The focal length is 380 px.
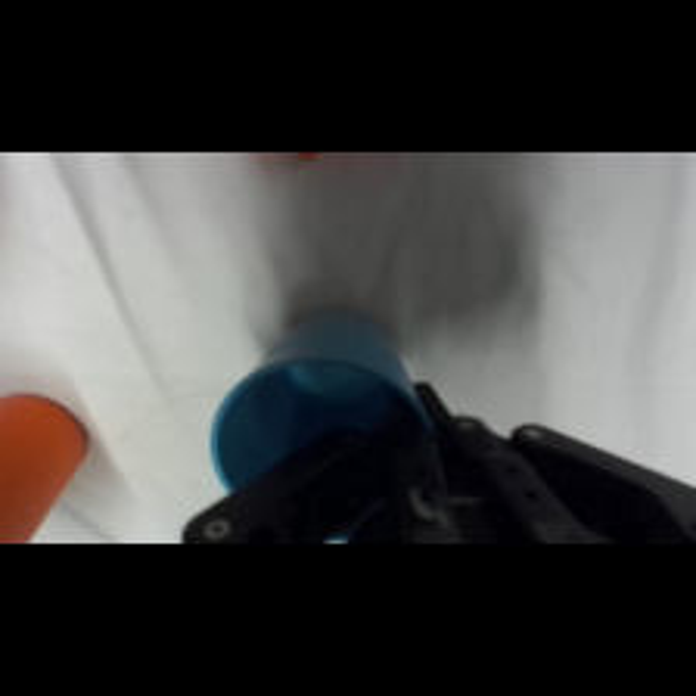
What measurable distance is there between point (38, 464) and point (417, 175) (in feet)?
0.756

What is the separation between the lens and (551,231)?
0.180 meters

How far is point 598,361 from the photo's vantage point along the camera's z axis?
8.08 inches

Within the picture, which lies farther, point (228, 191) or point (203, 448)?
point (203, 448)

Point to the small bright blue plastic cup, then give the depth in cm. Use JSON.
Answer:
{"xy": [312, 408], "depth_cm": 19.5}

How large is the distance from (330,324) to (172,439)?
132 millimetres

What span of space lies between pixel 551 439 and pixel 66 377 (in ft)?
0.781

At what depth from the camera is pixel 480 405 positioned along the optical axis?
0.215 meters

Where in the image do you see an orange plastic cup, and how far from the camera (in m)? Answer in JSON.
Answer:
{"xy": [35, 464], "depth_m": 0.184}

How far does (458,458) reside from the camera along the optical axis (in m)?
0.106

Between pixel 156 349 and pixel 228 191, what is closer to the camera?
pixel 228 191

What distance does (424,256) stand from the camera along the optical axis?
184mm

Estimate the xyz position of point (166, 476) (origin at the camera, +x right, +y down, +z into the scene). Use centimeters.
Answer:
(-11.4, 7.8, 23.4)

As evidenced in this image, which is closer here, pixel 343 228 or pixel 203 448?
pixel 343 228

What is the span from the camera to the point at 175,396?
8.39 inches

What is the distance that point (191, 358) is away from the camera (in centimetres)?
20.4

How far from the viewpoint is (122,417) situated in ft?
0.716

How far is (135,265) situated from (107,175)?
4.1 cm

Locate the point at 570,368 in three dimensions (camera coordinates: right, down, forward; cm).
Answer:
(12.1, 0.9, 20.7)
